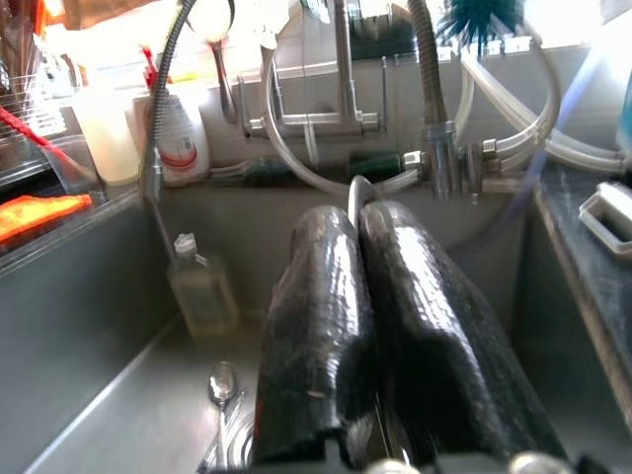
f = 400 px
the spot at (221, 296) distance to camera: 0.590 m
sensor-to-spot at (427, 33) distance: 0.280 m
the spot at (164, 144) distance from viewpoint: 0.563 m
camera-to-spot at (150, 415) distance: 0.495 m
